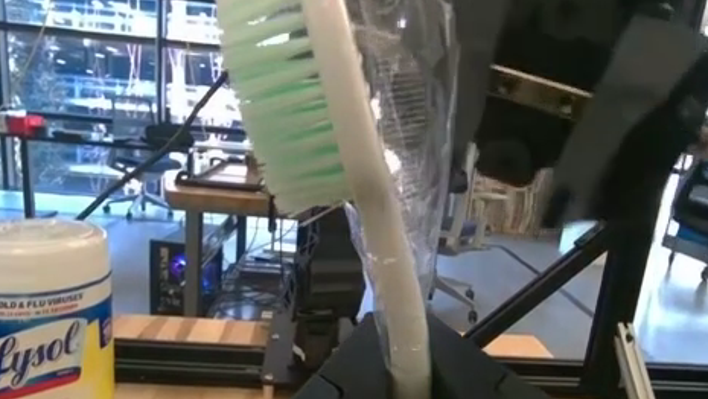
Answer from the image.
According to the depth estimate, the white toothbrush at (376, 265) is 7.5 centimetres from the camera.
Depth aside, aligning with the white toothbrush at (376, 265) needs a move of 0.7 centimetres left and 2.6 centimetres up.
